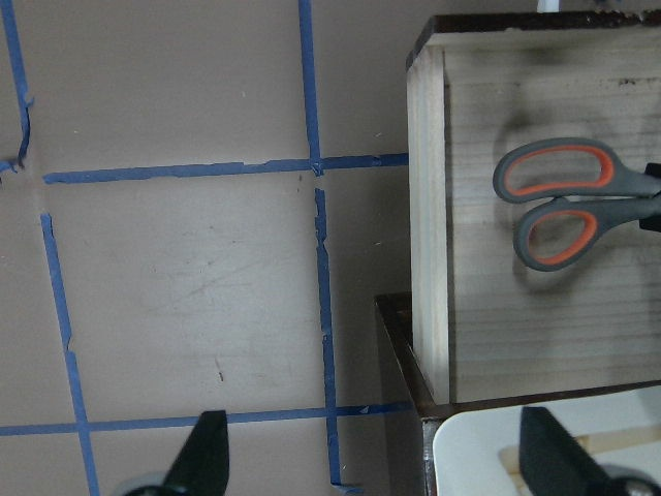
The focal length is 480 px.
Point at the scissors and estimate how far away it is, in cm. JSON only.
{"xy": [600, 216], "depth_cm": 29.5}
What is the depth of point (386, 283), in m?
0.442
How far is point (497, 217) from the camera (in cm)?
31.4
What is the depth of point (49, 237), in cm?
42.4
